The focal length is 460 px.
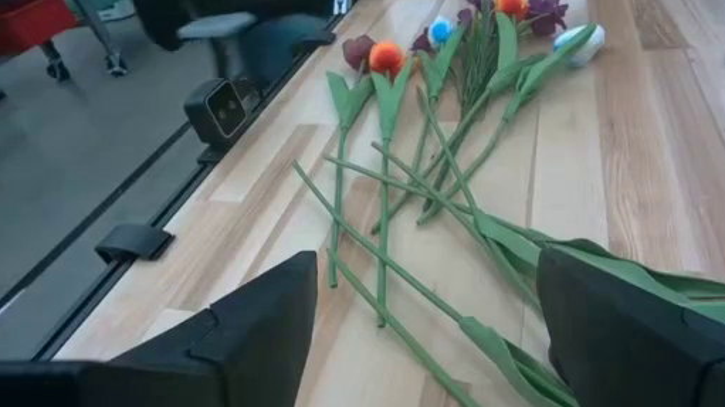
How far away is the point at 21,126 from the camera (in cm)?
294.6

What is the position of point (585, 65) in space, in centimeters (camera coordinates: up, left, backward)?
(12.6, -20.4, -40.7)

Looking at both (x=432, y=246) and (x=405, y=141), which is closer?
(x=432, y=246)

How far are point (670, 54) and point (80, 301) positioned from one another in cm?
51.3

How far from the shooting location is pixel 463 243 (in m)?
0.286

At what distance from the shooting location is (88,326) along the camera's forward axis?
1.010 ft

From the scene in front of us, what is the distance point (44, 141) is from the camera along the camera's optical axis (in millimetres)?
2704

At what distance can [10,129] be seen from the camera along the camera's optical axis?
2944 millimetres

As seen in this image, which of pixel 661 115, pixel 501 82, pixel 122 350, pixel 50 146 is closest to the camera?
pixel 122 350

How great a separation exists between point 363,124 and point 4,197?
2.548 metres

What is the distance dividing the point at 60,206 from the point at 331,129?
2147 millimetres

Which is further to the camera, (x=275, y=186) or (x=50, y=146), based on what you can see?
(x=50, y=146)

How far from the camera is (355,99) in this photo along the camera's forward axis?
0.438 meters

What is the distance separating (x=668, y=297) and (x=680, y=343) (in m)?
0.193

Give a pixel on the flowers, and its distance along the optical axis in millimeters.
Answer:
[454, 143], 359 millimeters

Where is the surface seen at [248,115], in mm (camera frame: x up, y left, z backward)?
(89, 114, -469)

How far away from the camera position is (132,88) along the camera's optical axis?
3.021 meters

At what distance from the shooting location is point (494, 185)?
318mm
